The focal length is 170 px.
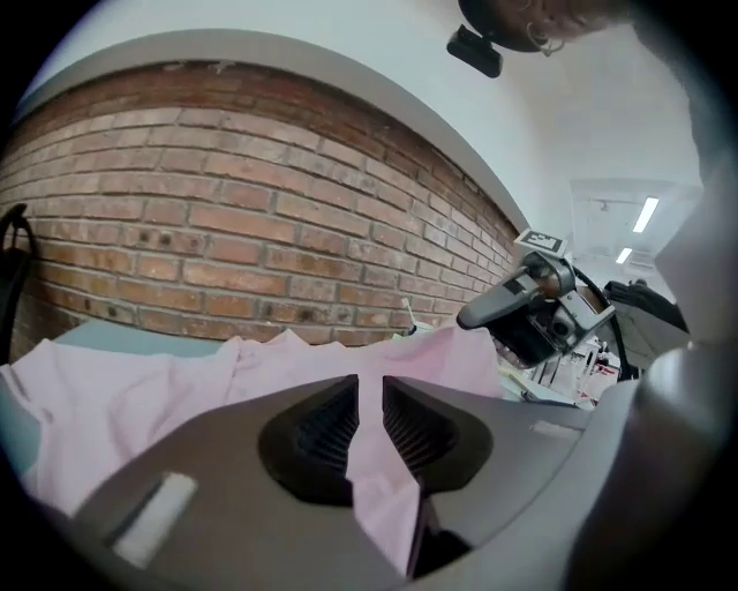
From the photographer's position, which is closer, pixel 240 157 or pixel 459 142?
pixel 240 157

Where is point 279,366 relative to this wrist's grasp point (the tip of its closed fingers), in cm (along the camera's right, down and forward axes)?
(-15.6, 7.1, 15.3)

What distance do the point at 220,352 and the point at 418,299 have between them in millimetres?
543

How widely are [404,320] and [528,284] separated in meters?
0.42

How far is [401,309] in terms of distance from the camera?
538mm

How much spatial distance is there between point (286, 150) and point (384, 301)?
1.513 feet

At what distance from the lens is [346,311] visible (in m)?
0.45

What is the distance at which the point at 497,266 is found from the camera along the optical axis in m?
0.82

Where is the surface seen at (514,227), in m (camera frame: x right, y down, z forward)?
(0.886, -0.391, 0.824)

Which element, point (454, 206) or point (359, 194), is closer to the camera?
point (359, 194)

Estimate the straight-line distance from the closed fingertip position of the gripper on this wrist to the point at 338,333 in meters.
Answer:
0.35

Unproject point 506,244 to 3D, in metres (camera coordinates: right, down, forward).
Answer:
(0.822, -0.289, 0.845)

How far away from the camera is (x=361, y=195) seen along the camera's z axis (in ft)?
1.35

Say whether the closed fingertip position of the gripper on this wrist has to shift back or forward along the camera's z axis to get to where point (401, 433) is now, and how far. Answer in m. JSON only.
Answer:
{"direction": "back", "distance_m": 0.029}

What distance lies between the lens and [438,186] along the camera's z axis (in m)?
0.53

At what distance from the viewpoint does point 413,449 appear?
0.230 ft

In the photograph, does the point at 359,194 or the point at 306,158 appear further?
the point at 359,194

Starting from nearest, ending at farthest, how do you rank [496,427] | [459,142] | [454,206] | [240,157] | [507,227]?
1. [496,427]
2. [240,157]
3. [459,142]
4. [454,206]
5. [507,227]

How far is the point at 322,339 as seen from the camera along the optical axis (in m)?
0.43

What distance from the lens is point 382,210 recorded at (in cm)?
44.7

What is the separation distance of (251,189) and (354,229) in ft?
0.83

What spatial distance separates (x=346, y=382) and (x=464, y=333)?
5.46 inches

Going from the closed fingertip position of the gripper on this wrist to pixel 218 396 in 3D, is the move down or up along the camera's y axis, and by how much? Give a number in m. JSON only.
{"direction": "down", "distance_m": 0.087}

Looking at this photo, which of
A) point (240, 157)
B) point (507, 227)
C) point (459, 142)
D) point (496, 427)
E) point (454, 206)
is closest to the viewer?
point (496, 427)

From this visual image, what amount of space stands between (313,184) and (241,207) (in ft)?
0.54

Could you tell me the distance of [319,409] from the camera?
6.6 centimetres

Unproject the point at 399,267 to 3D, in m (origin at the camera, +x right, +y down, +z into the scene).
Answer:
(0.096, -0.077, 0.506)
